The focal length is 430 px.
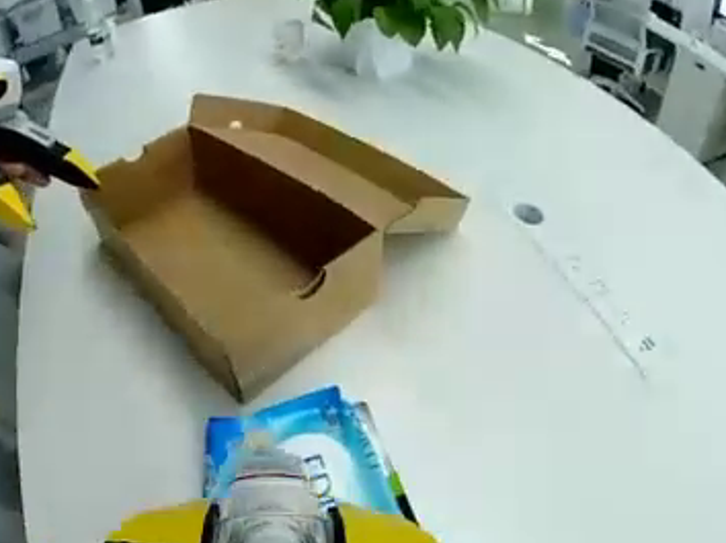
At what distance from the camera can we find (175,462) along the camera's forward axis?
285 mm

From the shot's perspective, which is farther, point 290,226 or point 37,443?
point 290,226

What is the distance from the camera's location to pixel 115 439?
29.0cm

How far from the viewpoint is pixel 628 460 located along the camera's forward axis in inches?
12.18

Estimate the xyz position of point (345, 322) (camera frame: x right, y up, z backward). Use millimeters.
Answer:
(-15, -45, -380)

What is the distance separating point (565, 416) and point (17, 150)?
55.1 cm

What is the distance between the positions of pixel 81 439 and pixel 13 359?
0.156 metres

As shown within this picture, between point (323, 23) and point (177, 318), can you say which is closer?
point (177, 318)

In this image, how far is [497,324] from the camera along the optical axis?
0.399 meters

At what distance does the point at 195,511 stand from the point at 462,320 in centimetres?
34.0

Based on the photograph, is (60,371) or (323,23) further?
(323,23)

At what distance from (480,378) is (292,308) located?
17.7 cm

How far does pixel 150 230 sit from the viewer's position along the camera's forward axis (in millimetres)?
458

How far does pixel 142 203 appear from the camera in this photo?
1.516ft

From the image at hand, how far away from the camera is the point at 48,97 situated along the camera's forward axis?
2.035 metres

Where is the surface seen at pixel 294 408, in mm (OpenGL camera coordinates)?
(-46, -95, -287)

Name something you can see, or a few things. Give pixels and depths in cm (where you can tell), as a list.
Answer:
- box (263,228): 46.7 cm
- bench (663,453)
- pack (304,453)

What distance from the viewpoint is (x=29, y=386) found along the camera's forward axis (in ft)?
1.018
